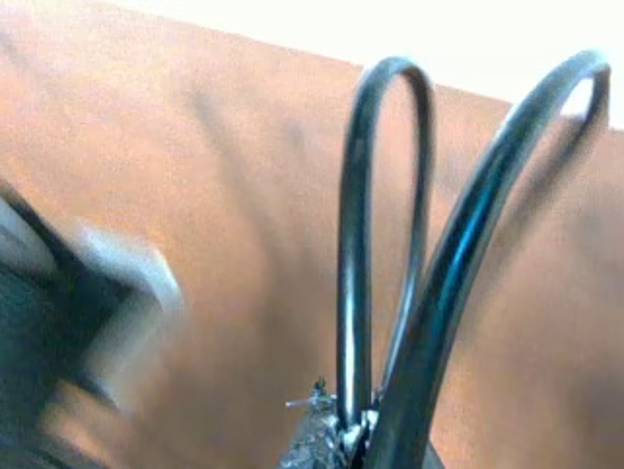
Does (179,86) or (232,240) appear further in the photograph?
(179,86)

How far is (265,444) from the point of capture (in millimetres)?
319

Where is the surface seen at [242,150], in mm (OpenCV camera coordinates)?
(-48, -59, 445)

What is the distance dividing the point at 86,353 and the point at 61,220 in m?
0.263

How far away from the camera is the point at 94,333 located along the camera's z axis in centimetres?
18.7

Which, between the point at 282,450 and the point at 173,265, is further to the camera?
the point at 173,265

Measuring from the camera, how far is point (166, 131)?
18.25 inches

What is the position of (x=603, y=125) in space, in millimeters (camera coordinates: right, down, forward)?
(202, -75, 423)

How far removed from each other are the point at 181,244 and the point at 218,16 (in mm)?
240

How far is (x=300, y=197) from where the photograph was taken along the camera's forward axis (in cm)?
41.3

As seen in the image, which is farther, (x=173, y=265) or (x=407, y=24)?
(x=407, y=24)

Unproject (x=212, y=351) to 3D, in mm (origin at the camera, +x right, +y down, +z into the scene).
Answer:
(-54, 64, 354)

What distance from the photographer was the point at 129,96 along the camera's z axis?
492mm

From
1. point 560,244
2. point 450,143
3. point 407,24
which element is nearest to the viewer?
point 560,244

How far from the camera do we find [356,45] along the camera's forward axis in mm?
495

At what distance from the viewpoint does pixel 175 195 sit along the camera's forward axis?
16.76 inches

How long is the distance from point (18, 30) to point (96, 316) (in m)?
0.468

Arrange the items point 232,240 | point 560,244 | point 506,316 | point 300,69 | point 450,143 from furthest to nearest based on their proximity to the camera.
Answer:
point 300,69, point 450,143, point 232,240, point 560,244, point 506,316

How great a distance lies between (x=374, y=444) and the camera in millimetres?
72

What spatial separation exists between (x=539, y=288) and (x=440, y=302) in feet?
0.981

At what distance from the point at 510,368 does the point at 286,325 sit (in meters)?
0.124

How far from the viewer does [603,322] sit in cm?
33.8

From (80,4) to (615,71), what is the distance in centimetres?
45.6
